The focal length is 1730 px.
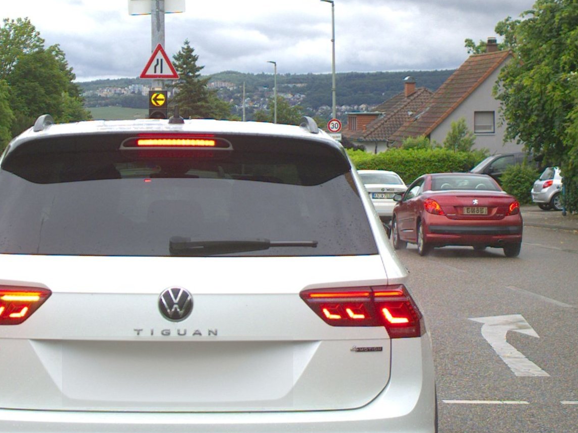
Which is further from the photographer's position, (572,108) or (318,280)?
(572,108)

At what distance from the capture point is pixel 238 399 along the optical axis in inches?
213

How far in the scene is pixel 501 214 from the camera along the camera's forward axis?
27.8m

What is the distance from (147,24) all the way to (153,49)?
529mm

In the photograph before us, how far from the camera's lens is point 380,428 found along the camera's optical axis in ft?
17.7

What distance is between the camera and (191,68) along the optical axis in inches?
1394

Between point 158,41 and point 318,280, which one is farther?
point 158,41

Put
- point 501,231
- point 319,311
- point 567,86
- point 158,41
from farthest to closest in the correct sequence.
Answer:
1. point 567,86
2. point 158,41
3. point 501,231
4. point 319,311

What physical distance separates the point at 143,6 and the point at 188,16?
38.3 inches

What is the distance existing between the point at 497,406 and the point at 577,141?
126 feet

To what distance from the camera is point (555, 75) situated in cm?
4794

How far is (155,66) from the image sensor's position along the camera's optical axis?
115 feet

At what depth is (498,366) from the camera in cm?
1310

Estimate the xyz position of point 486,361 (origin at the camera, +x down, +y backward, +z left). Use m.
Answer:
(1.11, -13.42, -1.52)

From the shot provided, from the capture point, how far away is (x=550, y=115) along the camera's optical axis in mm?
47895

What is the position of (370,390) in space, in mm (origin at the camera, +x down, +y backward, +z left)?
(543, -5459, -255)

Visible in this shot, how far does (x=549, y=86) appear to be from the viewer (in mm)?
48181

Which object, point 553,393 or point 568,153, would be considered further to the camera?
point 568,153

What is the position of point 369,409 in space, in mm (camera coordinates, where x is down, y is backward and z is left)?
(602, -5469, -253)

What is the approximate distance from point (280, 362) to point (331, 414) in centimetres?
23

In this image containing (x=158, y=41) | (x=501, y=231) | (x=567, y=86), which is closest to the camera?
(x=501, y=231)

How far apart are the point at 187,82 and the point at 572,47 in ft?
52.9

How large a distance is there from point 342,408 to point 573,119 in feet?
140
